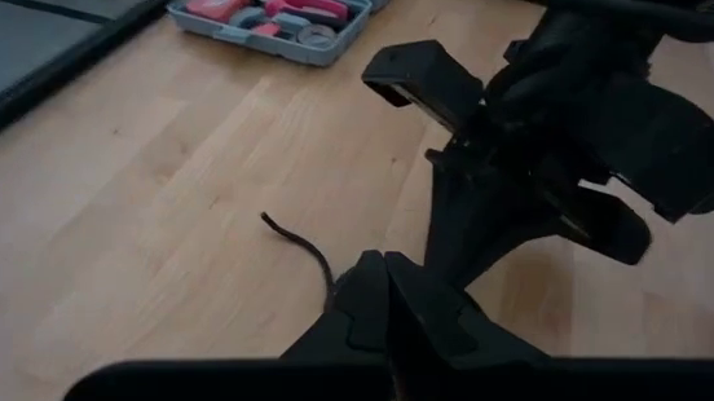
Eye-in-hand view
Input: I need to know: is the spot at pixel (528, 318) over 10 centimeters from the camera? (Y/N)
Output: Y
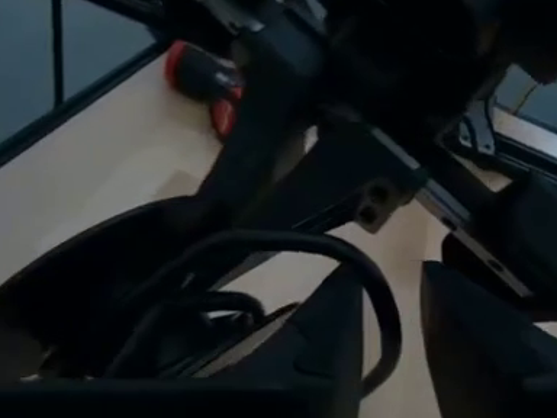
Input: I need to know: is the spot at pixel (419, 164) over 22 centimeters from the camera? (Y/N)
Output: N
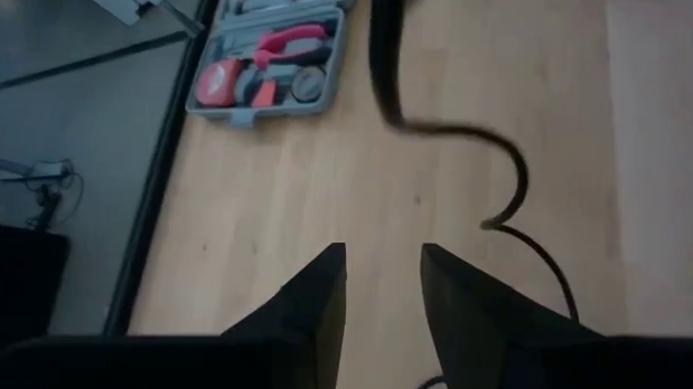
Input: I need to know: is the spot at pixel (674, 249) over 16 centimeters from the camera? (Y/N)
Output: Y
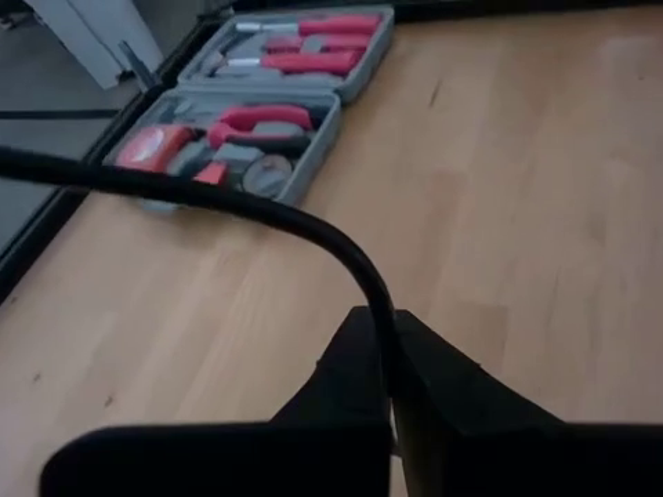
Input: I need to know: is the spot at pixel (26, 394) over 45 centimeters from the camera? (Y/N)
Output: N
